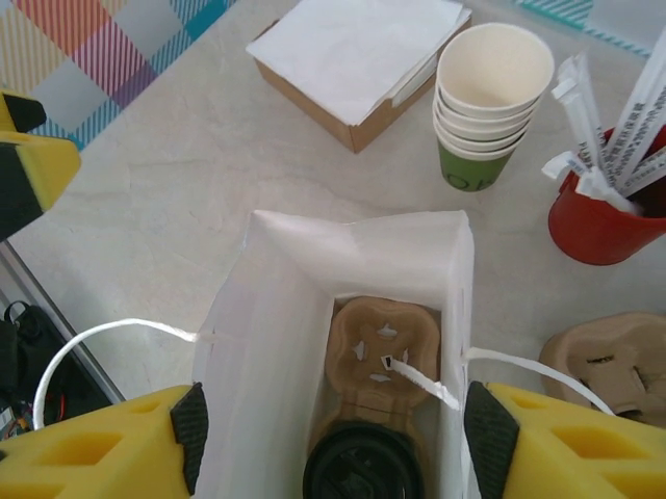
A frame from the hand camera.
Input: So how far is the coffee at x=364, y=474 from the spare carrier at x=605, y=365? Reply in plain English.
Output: It comes to 22.9cm.
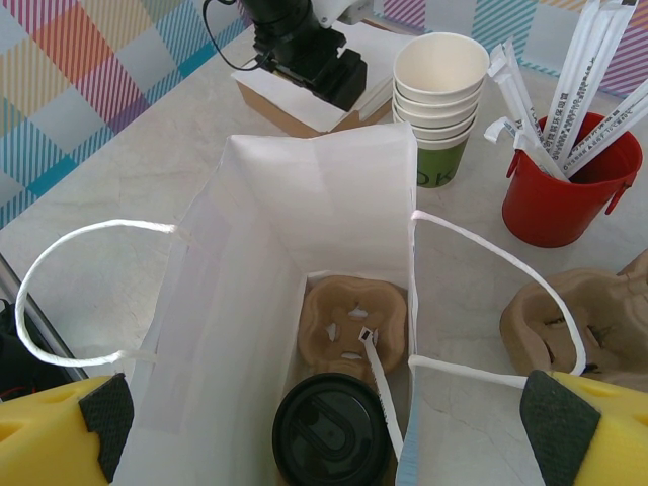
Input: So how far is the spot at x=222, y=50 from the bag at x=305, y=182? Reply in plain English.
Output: It comes to 60.2cm.
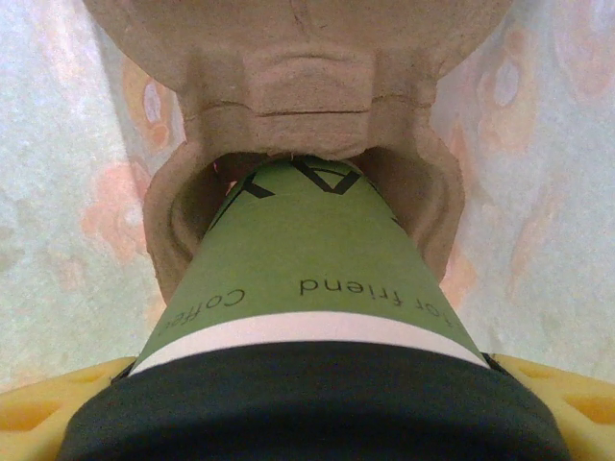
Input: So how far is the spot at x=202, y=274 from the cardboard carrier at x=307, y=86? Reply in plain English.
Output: It comes to 5.4cm.
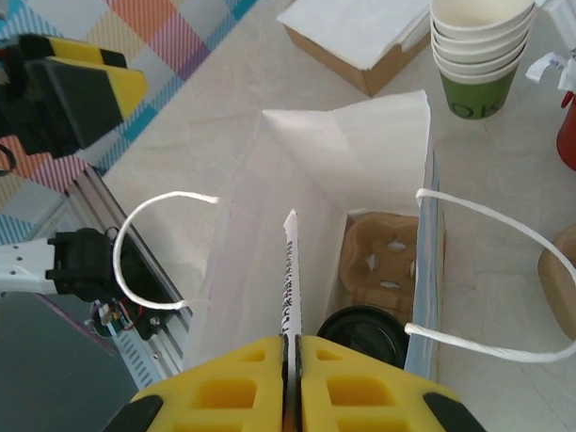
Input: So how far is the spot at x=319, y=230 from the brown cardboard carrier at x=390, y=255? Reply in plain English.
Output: It comes to 11.9cm.
